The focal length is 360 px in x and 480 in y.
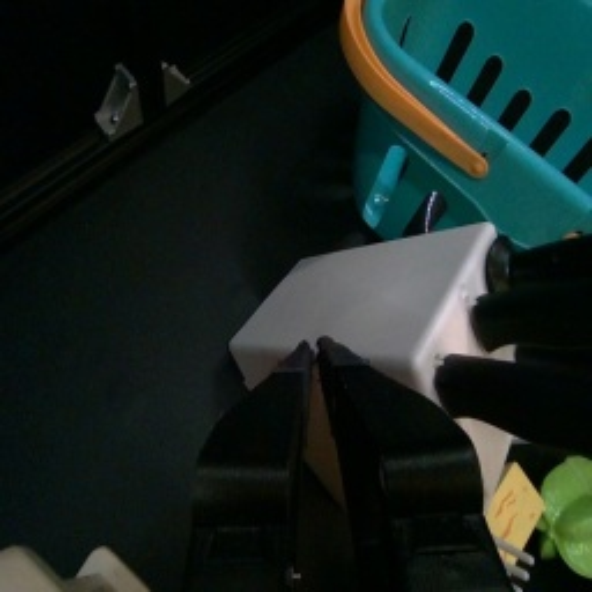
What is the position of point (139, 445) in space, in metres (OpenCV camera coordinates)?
(-0.094, 0.065, 0.214)

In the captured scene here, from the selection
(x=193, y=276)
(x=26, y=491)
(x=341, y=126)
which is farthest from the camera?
(x=341, y=126)

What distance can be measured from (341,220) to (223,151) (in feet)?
0.357

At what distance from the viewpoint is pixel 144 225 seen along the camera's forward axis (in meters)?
0.265

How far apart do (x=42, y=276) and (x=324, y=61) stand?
299 millimetres

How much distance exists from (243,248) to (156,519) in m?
0.148

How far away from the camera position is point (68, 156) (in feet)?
0.846

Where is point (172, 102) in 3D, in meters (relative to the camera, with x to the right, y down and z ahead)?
(-0.103, -0.121, 0.297)

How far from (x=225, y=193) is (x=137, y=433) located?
0.493 feet

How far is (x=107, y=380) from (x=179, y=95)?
7.13 inches

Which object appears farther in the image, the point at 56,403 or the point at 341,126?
the point at 341,126

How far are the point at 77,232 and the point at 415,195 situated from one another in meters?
0.235

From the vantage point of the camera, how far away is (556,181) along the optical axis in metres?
0.179

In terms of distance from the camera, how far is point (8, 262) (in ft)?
0.766

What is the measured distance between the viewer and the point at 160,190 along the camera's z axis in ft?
0.913

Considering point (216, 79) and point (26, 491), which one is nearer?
point (26, 491)

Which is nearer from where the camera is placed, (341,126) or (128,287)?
(128,287)

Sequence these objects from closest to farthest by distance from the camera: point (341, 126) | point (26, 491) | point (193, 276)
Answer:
point (26, 491)
point (193, 276)
point (341, 126)

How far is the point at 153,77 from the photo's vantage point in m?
0.272

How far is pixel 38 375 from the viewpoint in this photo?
0.704ft

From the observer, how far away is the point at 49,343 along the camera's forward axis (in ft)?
0.730

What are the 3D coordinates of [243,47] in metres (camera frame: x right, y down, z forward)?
(-0.049, -0.174, 0.333)

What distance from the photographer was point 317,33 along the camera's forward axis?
15.41 inches
